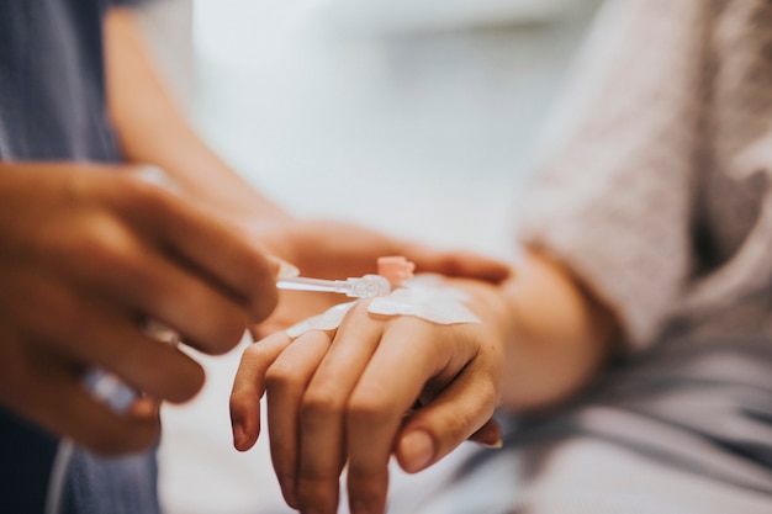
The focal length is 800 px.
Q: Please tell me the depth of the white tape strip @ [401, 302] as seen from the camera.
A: It's about 34.2 centimetres away.
